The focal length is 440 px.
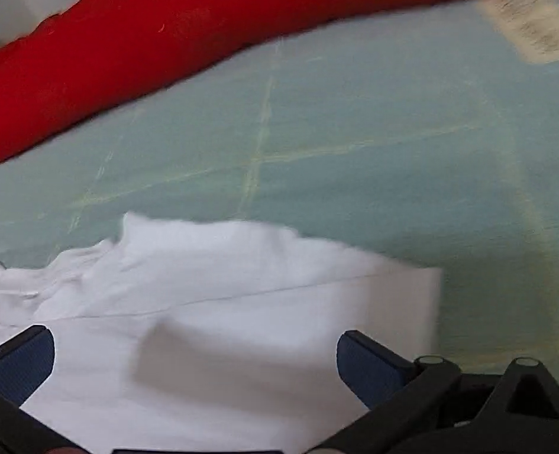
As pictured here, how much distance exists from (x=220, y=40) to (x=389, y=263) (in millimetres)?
315

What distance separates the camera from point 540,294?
15.7 cm

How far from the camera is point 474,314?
0.16 metres

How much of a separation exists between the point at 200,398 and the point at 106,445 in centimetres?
4.7

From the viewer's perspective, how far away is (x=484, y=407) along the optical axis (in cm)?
7.2

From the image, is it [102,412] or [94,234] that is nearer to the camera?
[102,412]

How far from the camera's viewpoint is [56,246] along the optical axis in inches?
12.01

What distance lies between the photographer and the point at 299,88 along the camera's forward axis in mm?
335

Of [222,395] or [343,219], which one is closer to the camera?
[222,395]

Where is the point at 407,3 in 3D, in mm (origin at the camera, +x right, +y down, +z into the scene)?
(130, -209, 371)

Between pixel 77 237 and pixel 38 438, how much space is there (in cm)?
27.1

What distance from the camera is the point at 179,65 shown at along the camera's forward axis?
421 mm

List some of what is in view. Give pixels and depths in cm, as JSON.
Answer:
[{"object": "shirt", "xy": [213, 309], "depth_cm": 19.5}]

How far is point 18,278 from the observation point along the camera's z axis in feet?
0.93

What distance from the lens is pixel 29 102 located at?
0.46 m

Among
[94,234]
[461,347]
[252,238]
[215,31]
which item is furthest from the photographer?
[215,31]

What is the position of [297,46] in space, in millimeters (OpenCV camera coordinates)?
(22, -169, 393)

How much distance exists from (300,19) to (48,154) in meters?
0.32
